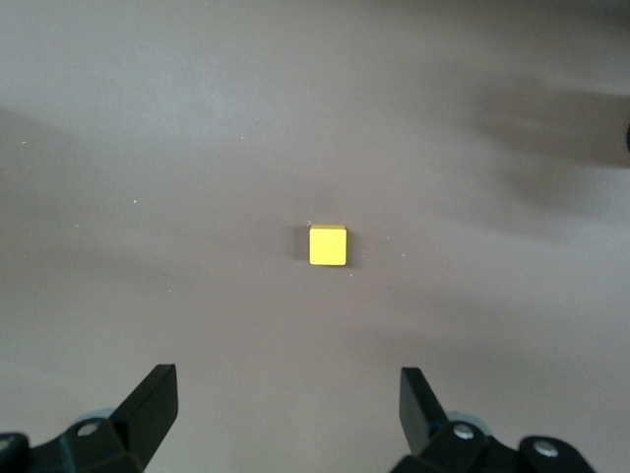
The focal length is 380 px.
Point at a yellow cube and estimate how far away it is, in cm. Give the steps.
Position in the image: (329, 238)
Edges: (327, 226), (327, 264)
Span in pixels = 264 − 226 = 38 px
Actual span ≈ 5.3 cm
Depth = focal length × actual span / span in pixels = 380 × 5.3 / 38 = 53.0 cm
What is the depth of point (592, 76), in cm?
51.4
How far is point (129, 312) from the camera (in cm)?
60.4
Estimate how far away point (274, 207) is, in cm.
56.6
